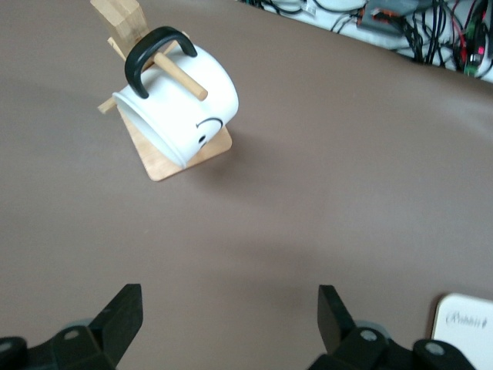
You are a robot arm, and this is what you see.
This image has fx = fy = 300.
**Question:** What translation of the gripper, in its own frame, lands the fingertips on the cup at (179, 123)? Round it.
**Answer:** Left: 5 cm, up: 11 cm and forward: 11 cm.

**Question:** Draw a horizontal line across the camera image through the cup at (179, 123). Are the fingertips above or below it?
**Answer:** Below.

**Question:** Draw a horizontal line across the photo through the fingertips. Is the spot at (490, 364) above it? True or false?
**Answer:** False.

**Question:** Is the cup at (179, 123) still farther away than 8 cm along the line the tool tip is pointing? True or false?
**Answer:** True.

